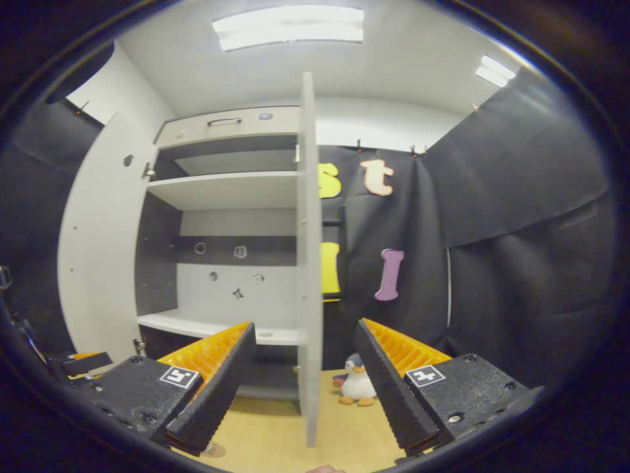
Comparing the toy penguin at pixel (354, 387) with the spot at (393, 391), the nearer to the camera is the spot at (393, 391).
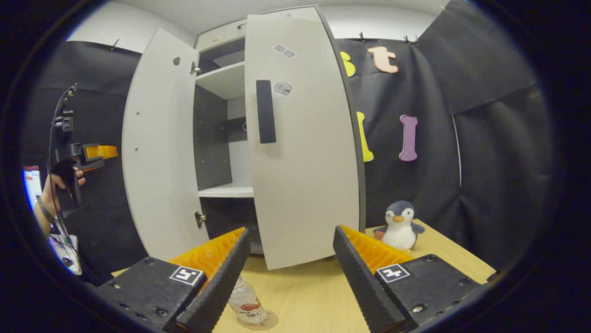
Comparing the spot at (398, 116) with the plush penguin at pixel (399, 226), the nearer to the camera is the plush penguin at pixel (399, 226).
